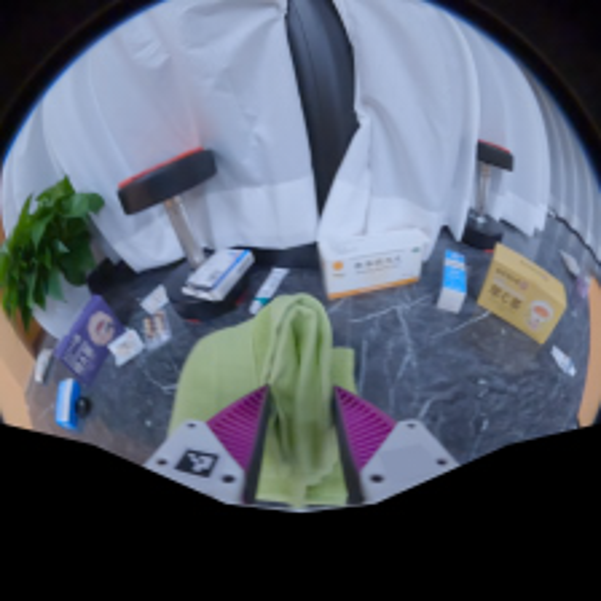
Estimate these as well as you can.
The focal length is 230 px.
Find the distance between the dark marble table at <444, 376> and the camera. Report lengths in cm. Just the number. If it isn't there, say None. 24.7
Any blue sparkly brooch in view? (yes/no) No
